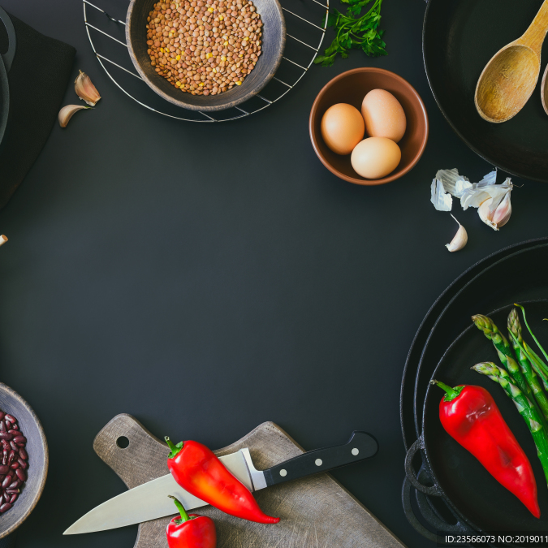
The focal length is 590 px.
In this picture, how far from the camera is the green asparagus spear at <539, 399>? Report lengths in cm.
about 57.9 cm

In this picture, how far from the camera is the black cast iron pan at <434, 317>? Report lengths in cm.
about 61.3 cm

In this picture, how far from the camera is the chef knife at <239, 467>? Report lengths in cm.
about 59.5 cm

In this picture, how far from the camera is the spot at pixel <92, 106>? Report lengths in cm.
about 64.9 cm

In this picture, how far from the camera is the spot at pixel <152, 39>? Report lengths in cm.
about 62.3 cm

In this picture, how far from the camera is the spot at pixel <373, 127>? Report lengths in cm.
about 59.8 cm

